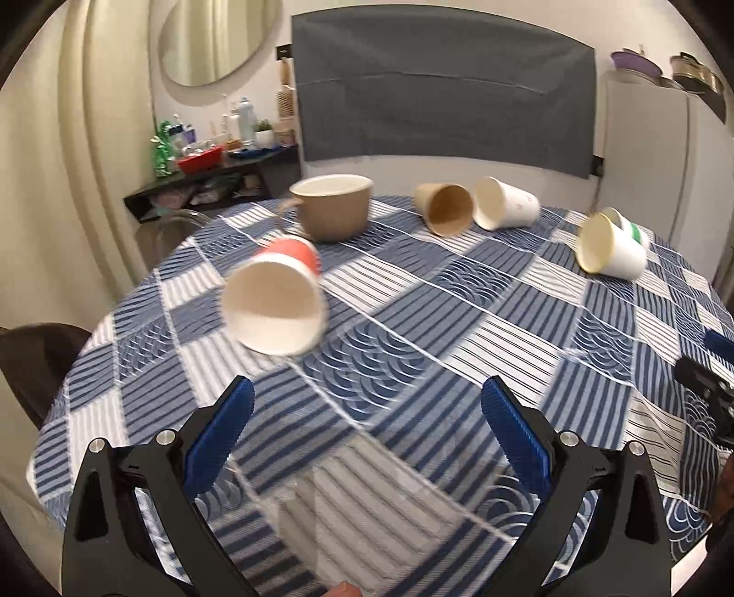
Prompt: Please estimate how far pixel (309,220) lies from pixel (238,234). [cm]
Response: 14.8

Prompt: Please estimate how far pixel (503,514) lies from pixel (506,154). [cm]
Response: 106.9

Prompt: Please estimate how far pixel (574,188) lies from pixel (259,328). [cm]
Response: 124.3

Prompt: What's the range from the camera to pixel (506,154)? [cm]
Response: 83.8

Prompt: Need to know how much deeper pixel (266,182) is than pixel (309,220). [cm]
Response: 40.5

Prompt: What is the distance between the camera and pixel (503,514)? [cm]
Response: 10.1

Prompt: From this vantage point, how far off is pixel (574,188)? [cm]
Response: 86.5

